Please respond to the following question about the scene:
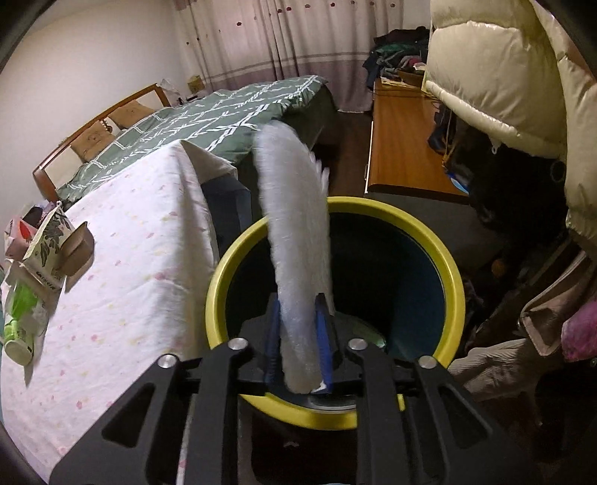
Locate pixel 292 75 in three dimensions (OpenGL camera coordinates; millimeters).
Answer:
(-47, 2066, -2256)

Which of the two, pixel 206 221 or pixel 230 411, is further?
pixel 206 221

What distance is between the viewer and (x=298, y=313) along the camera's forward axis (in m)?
0.11

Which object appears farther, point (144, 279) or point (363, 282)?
point (363, 282)

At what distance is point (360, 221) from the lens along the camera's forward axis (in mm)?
259

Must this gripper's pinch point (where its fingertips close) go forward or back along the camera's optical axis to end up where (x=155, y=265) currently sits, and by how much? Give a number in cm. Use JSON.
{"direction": "forward", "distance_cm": 4.6}

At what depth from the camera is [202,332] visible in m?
0.17

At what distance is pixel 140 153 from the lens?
3.771ft

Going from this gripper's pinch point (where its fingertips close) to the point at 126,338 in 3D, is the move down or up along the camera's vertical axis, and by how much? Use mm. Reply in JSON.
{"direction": "down", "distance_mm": 36}

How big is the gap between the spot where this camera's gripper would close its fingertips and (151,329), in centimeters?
10.9

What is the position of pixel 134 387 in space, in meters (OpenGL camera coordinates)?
(-0.052, -0.046, -0.049)

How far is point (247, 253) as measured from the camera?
24.5 centimetres

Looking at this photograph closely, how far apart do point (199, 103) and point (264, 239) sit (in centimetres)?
212.3

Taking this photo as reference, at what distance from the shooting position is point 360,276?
0.29 meters

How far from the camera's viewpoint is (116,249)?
0.667 ft

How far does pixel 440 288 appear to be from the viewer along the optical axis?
0.599ft

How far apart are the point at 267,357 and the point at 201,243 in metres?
0.23

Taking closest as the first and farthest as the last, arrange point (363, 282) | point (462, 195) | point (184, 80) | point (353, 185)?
point (363, 282) → point (462, 195) → point (353, 185) → point (184, 80)

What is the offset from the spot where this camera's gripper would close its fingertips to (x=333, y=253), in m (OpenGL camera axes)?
(0.047, 0.025, -0.162)

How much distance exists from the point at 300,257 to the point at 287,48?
9.874 feet

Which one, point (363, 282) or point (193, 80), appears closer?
point (363, 282)

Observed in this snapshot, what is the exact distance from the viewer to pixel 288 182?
11.1 cm

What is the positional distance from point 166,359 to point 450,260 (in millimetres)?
224

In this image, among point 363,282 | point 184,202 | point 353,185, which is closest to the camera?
point 184,202

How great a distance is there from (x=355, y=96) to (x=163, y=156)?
105.10 inches

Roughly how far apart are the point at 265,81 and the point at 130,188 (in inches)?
114.76

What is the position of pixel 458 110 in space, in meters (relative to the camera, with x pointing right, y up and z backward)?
(0.201, 0.165, -0.193)
